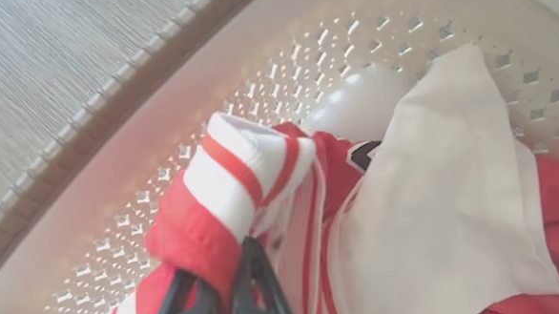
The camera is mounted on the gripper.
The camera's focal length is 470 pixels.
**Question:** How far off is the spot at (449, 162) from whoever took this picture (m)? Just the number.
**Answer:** 0.217

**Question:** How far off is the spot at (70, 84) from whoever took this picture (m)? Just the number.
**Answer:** 0.328

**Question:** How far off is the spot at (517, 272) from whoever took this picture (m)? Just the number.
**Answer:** 0.215

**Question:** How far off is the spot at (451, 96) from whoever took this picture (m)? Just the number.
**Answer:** 0.216

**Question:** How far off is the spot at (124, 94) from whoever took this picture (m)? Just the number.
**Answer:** 0.155

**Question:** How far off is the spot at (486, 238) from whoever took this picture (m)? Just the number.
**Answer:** 0.218

